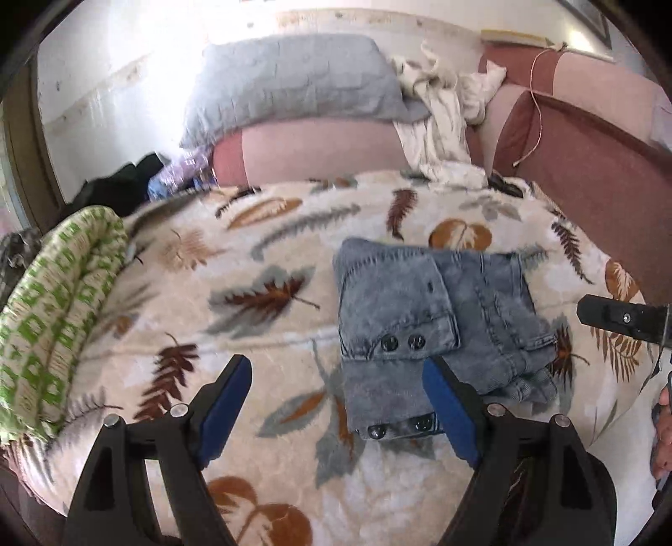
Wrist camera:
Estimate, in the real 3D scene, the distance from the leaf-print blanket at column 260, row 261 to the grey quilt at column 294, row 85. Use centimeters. 46.2 centimeters
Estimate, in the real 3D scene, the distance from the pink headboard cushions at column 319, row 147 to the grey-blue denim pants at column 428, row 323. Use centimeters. 55.7 centimeters
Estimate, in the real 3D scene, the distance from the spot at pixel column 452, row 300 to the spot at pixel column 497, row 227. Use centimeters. 33.9 centimeters
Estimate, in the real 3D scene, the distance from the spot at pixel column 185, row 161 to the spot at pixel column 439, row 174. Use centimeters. 68.5 centimeters
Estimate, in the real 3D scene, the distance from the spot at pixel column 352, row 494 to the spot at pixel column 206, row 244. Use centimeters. 45.7 centimeters
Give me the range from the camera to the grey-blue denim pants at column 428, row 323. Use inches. 8.2 inches
